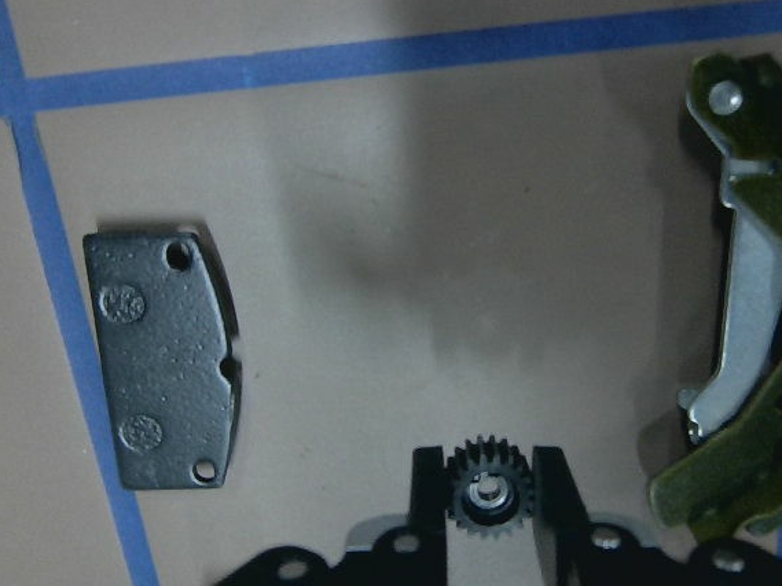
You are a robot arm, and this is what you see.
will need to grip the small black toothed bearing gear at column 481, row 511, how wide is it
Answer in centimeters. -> 1.7
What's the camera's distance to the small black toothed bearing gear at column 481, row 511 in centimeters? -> 12.6
